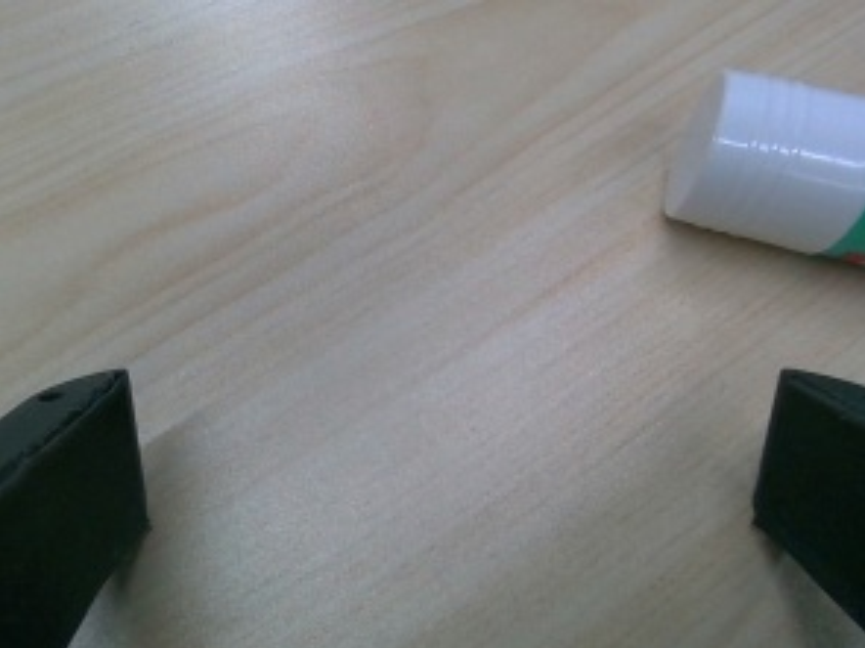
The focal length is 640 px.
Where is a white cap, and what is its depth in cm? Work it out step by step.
Location: (787, 142)
Opposite edges: (761, 238), (800, 84)
Size in the image = √((800 − 761)² + (238 − 84)²) = 159 px
Actual size ≈ 2.5 cm
Distance from the camera = focal length × actual size / size in the image = 640 × 2.5 / 159 = 10.1 cm
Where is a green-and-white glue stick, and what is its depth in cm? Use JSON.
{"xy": [834, 174], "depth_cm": 10.1}
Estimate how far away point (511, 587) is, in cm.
9.4
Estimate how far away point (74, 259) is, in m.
0.12
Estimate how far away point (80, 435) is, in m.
0.07
